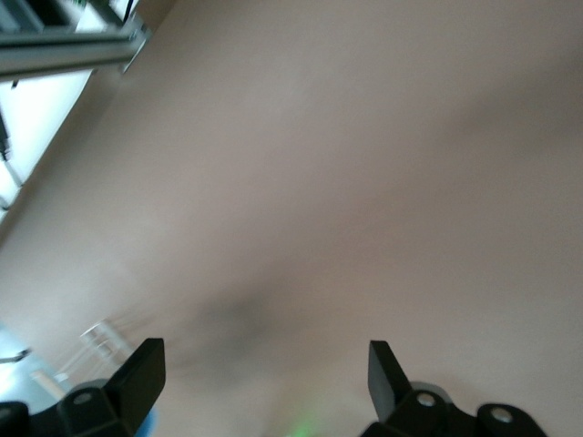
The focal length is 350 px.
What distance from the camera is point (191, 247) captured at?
725 mm

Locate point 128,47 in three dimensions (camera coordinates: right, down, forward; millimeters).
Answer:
(-259, -271, 549)

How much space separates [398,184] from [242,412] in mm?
803

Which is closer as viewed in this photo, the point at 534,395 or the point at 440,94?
the point at 440,94

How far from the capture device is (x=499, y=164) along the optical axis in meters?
0.45

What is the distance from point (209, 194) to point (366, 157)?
293 mm

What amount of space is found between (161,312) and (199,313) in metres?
0.12

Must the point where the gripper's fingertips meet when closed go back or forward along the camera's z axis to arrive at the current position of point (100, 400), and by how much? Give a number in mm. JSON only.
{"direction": "back", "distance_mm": 58}

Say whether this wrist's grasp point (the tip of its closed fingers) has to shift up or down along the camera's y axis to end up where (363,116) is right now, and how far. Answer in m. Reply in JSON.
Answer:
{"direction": "up", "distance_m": 0.202}

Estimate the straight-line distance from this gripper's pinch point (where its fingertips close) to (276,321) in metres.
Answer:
0.60

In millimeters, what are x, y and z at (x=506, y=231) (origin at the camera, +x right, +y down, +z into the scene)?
(298, 17, 492)

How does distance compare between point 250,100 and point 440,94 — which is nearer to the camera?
point 440,94

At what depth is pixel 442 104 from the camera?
17.40 inches

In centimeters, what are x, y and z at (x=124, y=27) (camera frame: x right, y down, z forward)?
(-26.3, -29.8, 54.1)

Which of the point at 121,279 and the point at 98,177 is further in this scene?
the point at 121,279

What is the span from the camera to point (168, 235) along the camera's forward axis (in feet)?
2.41

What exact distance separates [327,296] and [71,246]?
2.170ft

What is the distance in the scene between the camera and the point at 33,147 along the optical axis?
0.75m

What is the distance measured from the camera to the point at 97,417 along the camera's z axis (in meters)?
0.10

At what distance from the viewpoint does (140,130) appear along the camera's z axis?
0.63m

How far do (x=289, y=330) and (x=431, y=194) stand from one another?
0.42m

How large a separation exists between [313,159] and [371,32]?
0.19 meters

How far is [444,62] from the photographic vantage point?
0.42 metres

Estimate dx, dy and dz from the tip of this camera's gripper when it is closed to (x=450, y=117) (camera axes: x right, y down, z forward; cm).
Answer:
(21.0, -19.0, 28.3)

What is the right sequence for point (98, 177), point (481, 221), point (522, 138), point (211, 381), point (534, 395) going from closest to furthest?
point (522, 138) < point (481, 221) < point (534, 395) < point (98, 177) < point (211, 381)

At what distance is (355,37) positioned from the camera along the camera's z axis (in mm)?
440

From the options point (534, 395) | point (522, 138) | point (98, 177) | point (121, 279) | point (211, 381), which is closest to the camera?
point (522, 138)
